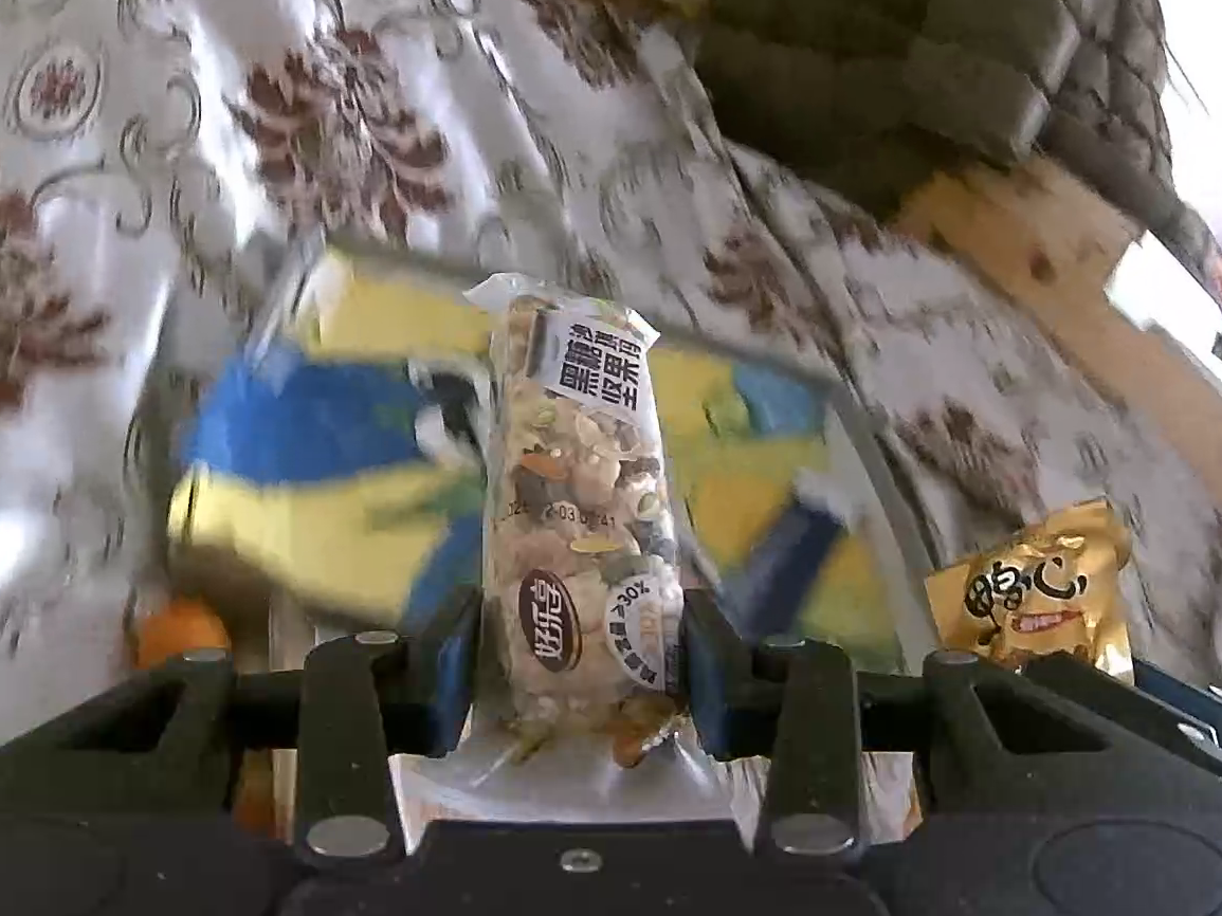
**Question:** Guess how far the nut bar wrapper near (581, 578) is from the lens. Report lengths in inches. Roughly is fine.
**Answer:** 5 in

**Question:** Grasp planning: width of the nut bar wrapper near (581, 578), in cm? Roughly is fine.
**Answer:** 4 cm

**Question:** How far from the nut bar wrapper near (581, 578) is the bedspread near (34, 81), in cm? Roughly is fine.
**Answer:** 45 cm

